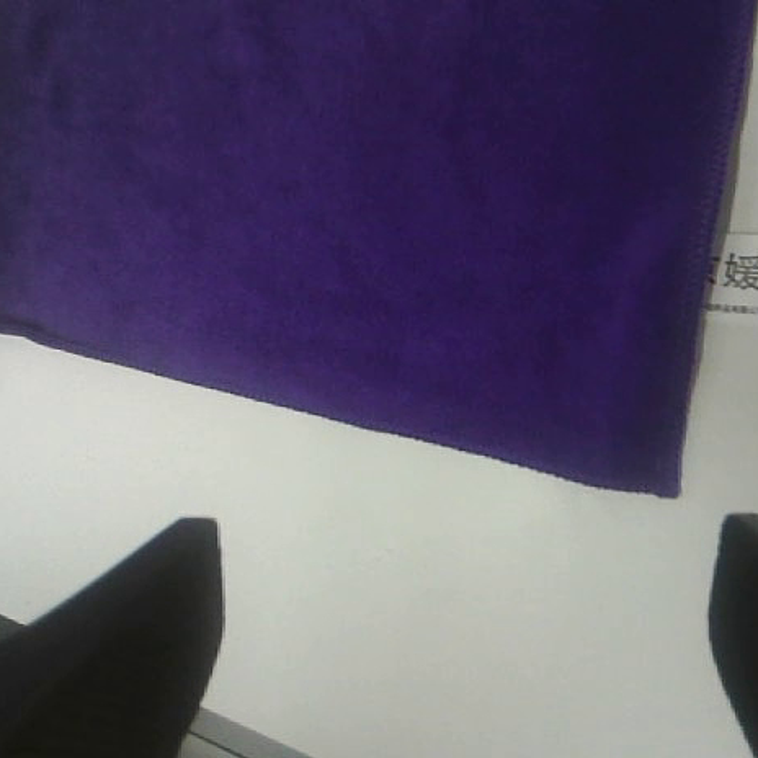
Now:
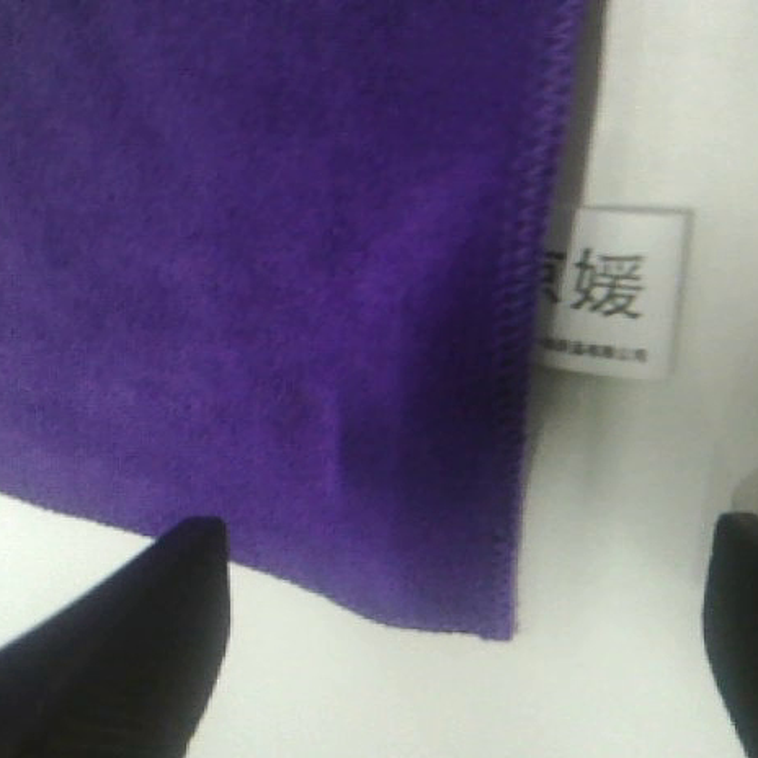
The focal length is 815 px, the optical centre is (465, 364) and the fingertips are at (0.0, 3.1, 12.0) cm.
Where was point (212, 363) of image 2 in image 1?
[500, 324]
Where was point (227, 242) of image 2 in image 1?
[521, 254]
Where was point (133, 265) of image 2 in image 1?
[464, 272]
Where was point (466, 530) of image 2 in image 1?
[655, 422]
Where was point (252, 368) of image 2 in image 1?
[526, 327]
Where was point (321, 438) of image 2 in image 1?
[565, 369]
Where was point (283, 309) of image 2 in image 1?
[550, 292]
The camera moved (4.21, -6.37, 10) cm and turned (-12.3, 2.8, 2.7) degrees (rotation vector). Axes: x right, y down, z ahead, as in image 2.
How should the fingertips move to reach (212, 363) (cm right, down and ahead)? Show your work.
Match in image 1: (500, 324)
Lens distortion: small
Corrected for the turn = (500, 324) rotated by (12.3, -2.8, -2.7) degrees = (454, 143)
Shift in x = 454 - 212 = 242 px
Pixels from centre = 454 - 465 = -11 px
Depth = (focal length · move right - pixels from centre · move ahead) / shift = (815 · 4.21 - (-11) · 10) / 242 = (3431.15 - (-110)) / 242 = 3541.15 / 242 = 14.6 cm
Right of the camera = (x - centre x) · depth / focal length = (212 - 465) · 14.6 / 815 = -4.5 cm
Down from the camera = (y - centre y) · depth / focal length = (363 - 364) · 14.6 / 815 = 0.0 cm
Offset = (right, down, depth) - fingertips = (-4.5, 0.0, 14.6) - (0.0, 3.1, 12.0) = (-4.5, -3.1, 2.6) cm
If I closed now, would that point be between the fingertips? no
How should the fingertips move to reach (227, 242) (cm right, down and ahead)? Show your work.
Match in image 1: (521, 254)
Lens distortion: small
Corrected for the turn = (521, 254) rotated by (12.3, -2.8, -2.7) degrees = (473, 66)
Shift in x = 473 - 227 = 246 px
Pixels from centre = 473 - 465 = 8 px
Depth = (focal length · move right - pixels from centre · move ahead) / shift = (815 · 4.21 - 8 · 10) / 246 = (3431.15 - 80) / 246 = 3351.15 / 246 = 13.6 cm
Right of the camera = (x - centre x) · depth / focal length = (227 - 465) · 13.6 / 815 = -4.0 cm
Down from the camera = (y - centre y) · depth / focal length = (242 - 364) · 13.6 / 815 = -2.0 cm
Offset = (right, down, depth) - fingertips = (-4.0, -2.0, 13.6) - (0.0, 3.1, 12.0) = (-4.0, -5.1, 1.6) cm
If I closed now, would that point be between the fingertips? no
